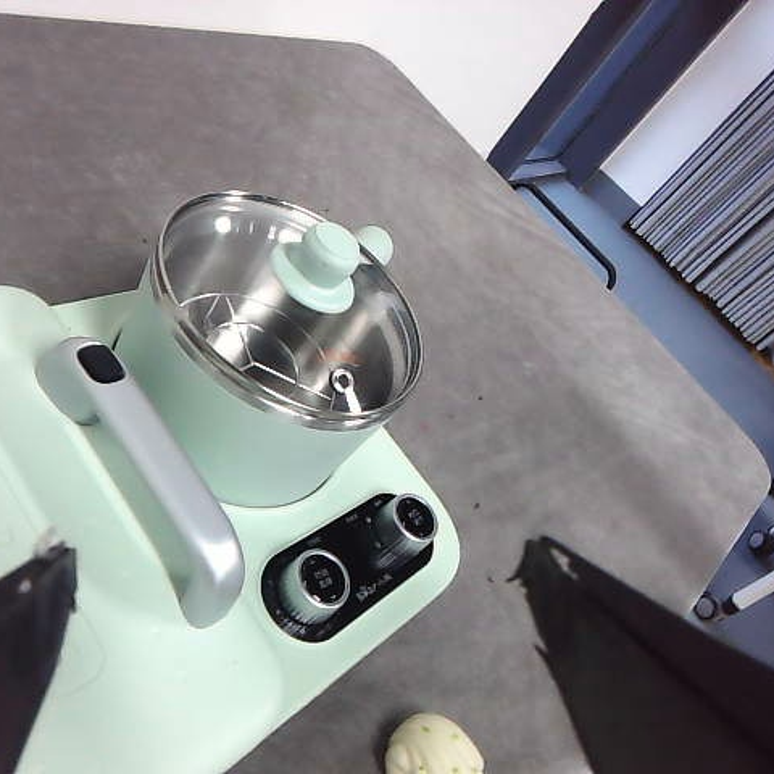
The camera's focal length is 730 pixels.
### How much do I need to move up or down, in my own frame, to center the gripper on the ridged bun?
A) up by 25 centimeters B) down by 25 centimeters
B)

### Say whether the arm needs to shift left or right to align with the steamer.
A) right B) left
B)

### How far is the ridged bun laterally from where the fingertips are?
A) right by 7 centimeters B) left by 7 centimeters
A)

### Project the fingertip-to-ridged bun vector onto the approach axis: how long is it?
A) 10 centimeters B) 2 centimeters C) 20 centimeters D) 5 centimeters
C)

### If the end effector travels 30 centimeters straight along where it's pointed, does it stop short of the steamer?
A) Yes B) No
B)

